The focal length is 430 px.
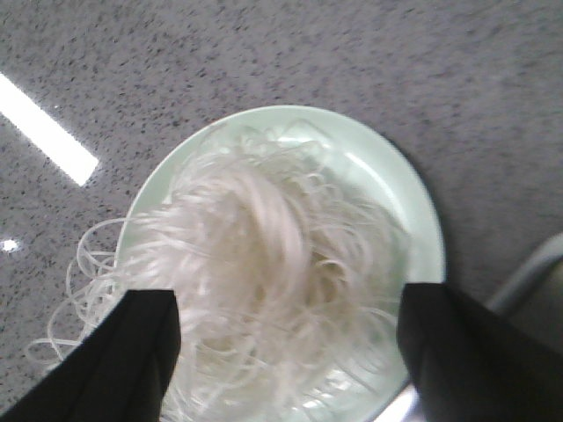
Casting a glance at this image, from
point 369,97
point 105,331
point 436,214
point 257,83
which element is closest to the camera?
point 105,331

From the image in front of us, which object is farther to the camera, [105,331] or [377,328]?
[377,328]

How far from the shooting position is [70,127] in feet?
1.008

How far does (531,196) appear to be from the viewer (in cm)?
22.2

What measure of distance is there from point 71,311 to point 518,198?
0.272 meters

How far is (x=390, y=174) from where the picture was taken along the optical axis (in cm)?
22.7

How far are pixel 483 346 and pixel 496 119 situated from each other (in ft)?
0.612

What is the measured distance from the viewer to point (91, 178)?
29.5cm

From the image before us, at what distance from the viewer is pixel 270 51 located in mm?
277

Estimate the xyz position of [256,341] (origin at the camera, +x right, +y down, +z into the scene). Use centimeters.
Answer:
(-1.0, 6.4, 19.6)

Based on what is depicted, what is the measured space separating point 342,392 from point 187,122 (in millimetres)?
185

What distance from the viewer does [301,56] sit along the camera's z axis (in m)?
0.270

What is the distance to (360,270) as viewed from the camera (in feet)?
0.664

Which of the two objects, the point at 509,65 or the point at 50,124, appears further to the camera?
the point at 50,124

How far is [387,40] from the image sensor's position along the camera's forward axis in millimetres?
258

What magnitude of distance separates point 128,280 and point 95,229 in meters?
0.074

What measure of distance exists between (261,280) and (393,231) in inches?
2.93

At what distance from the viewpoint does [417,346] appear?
9.3 centimetres

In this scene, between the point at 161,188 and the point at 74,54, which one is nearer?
the point at 161,188

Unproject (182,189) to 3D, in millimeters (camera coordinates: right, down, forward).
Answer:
(-55, -6, 246)

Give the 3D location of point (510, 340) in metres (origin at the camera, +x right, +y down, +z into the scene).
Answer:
(0.042, 0.026, 0.080)

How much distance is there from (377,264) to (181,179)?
12.5 cm

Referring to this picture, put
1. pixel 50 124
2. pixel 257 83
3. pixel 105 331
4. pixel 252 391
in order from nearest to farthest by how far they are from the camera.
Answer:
pixel 105 331 < pixel 252 391 < pixel 257 83 < pixel 50 124
